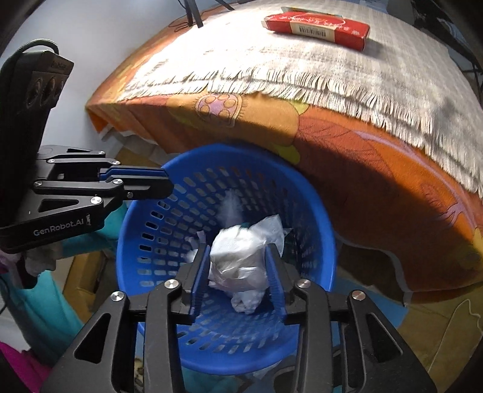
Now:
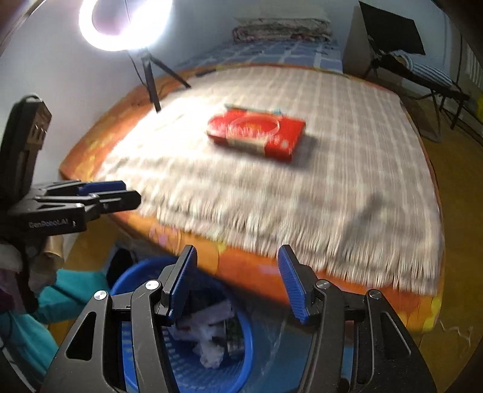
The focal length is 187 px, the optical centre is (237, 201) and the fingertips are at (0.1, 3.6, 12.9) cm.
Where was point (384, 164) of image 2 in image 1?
[447, 84]
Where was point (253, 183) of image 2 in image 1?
[327, 57]
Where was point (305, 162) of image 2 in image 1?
[377, 55]
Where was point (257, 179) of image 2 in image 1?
[332, 56]
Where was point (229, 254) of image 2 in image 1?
[312, 112]
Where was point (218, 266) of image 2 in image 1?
[299, 126]
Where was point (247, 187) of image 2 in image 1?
[321, 60]
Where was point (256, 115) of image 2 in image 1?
[319, 14]
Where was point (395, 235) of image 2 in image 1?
[471, 145]
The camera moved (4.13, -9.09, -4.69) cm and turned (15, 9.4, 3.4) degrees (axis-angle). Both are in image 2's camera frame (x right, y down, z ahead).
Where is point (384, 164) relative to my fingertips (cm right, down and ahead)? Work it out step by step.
Same point in image 1: (447, 84)
Lens distortion: too large to triangulate
Estimated depth ≈ 21.0 cm
Right of the camera ≈ 22.0 cm
Down from the camera ≈ -5.5 cm
From the fingertips = (right, down, depth) − fingertips = (22.0, -5.5, 21.0) − (0.1, 3.6, 12.9) = (21.9, -9.1, 8.1) cm
Between the fingers? no
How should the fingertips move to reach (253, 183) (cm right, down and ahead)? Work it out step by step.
Same point in image 1: (327, 57)
Lens distortion: too large to triangulate
Estimated depth ≈ 22.9 cm
Right of the camera = (x − centre x) × depth / focal length = (253 − 237) × 22.9 / 187 = 2.0 cm
Down from the camera = (y − centre y) × depth / focal length = (183 − 201) × 22.9 / 187 = -2.2 cm
From the fingertips = (right, down, depth) − fingertips = (2.0, -2.2, 22.9) − (0.1, 3.6, 12.9) = (1.9, -5.8, 10.0) cm
Between the fingers? no
